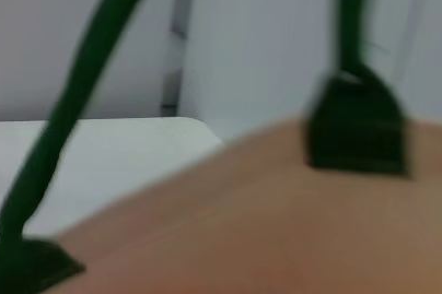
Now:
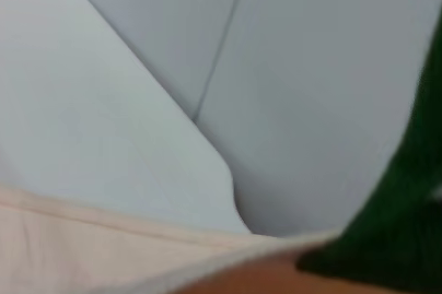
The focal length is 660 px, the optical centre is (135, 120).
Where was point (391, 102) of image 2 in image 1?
out of view
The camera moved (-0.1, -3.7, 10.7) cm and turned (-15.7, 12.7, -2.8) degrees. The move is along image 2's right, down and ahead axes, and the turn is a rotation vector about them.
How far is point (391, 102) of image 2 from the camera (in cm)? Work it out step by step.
In image 1: out of view, so can't triangulate
Estimated depth ≈ 35.1 cm
